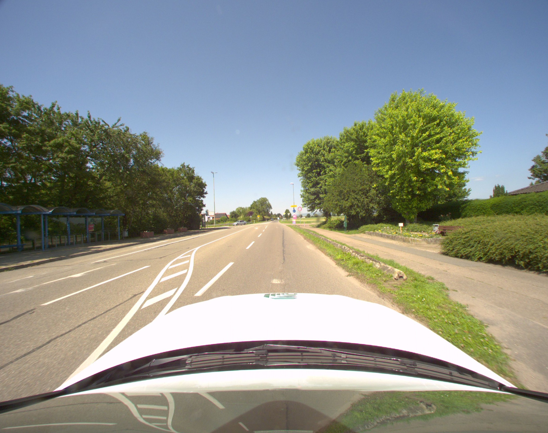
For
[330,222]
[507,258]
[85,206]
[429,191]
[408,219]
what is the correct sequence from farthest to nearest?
[330,222]
[408,219]
[429,191]
[85,206]
[507,258]

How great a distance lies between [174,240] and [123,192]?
7194mm

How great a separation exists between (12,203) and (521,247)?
81.4 feet

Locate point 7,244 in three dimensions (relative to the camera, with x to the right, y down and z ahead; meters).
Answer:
(-16.99, 1.82, 12.89)

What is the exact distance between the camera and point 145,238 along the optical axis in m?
19.6

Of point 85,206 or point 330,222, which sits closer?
point 85,206

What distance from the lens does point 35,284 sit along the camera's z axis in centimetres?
552

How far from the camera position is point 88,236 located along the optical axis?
16622 mm

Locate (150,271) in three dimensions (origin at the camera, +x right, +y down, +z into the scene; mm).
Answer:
(-3895, 1682, 6268)

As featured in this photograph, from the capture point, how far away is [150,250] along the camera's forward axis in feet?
38.5

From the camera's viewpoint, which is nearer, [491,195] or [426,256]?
[426,256]

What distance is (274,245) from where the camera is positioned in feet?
35.8

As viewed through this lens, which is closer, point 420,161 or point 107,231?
point 420,161

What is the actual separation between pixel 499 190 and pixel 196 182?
3544 centimetres

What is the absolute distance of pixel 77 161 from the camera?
13.7 metres

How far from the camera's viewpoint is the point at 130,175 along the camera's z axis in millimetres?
17877

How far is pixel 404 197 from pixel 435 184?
238 cm

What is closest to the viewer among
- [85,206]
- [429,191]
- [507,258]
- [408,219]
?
[507,258]

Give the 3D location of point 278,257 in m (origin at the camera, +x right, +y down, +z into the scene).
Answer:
(0.02, 1.55, 7.67)

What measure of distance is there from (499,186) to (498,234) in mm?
16960

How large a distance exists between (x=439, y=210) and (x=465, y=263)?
19.1 meters

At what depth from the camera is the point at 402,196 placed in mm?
19061

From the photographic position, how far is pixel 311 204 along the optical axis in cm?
3261
